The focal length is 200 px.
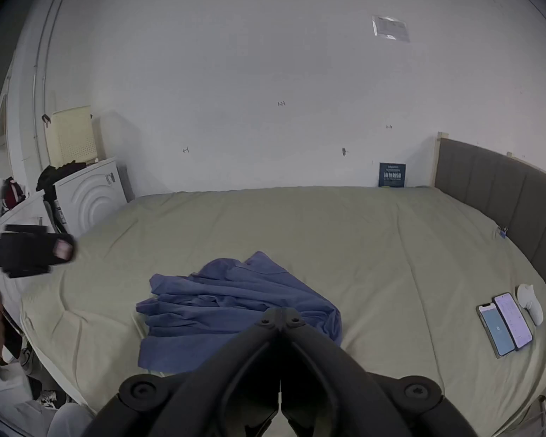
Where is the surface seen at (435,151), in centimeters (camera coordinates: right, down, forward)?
(96.9, -41.7, 89.8)

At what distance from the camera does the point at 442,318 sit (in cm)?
27.3

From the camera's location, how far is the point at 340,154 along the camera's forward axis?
1.059 meters

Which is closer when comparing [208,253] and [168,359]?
[168,359]

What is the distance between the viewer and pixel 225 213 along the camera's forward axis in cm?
82.0

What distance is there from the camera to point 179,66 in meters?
0.941

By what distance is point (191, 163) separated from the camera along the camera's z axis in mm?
1220

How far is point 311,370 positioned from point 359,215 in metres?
0.710

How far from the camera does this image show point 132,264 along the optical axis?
53.7 centimetres

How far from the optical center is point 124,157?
50.21 inches

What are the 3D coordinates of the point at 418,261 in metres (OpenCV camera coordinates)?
(0.385, 0.111, 0.430)

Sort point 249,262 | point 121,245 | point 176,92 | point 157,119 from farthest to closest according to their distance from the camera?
point 157,119
point 176,92
point 121,245
point 249,262

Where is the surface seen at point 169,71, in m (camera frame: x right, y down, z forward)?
(-0.681, -0.955, 0.959)

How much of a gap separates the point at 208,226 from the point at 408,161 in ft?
3.784

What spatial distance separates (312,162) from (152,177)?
3.750ft

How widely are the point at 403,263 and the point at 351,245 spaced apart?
0.155 m

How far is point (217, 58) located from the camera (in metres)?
0.905

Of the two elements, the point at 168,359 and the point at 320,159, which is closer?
the point at 168,359

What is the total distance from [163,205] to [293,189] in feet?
2.321

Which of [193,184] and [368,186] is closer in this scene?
[368,186]

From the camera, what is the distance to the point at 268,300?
38.2cm

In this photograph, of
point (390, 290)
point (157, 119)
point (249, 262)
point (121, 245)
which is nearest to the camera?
point (390, 290)

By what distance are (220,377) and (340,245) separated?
0.535 meters
